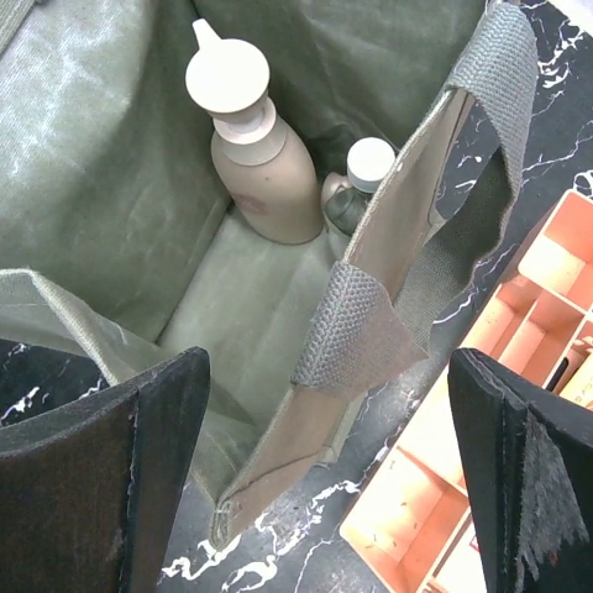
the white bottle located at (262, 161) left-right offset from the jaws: left: 2 inches
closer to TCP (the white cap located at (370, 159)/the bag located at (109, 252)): the white cap
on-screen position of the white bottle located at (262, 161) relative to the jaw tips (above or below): above
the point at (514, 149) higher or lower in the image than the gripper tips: higher
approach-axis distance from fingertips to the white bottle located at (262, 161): 8 inches
